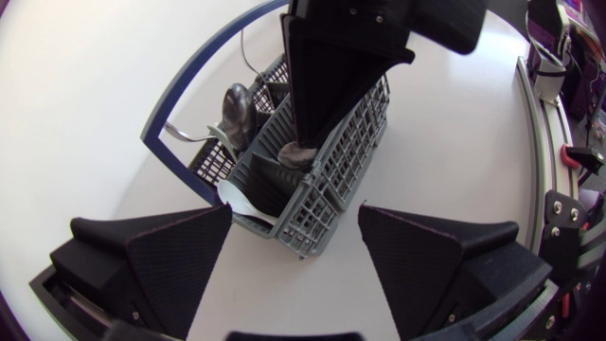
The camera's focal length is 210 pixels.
<question>Which one is closer up, the point at column 250, row 330 or the point at column 453, row 138? Tell me briefly.</question>
<answer>The point at column 250, row 330 is closest.</answer>
<question>Which one is closer up, the point at column 154, row 42 or the point at column 227, row 306? Tell me briefly.</question>
<answer>The point at column 227, row 306 is closest.</answer>
<question>Which one is closer up, the point at column 412, row 37 or the point at column 233, row 327? Tell me briefly.</question>
<answer>The point at column 233, row 327 is closest.</answer>
<question>What's the distance from my viewpoint to the point at column 278, row 247, in cm? Tell me briefly.</question>
<answer>About 25.7 cm.</answer>
<question>Estimate the distance that separates the point at column 227, row 306 and the point at column 453, row 138. I need it in cm. Tell me briefly.</question>
<answer>They're about 38.4 cm apart.</answer>
<question>Distance from the point at column 250, row 330 to the point at column 278, row 247, in cm? Tell me briefly.</question>
<answer>About 12.3 cm.</answer>
<question>What's the straight distance from the point at column 154, row 42 over to the point at column 233, row 327, in cm? Tell me briefly.</question>
<answer>Close to 76.8 cm.</answer>
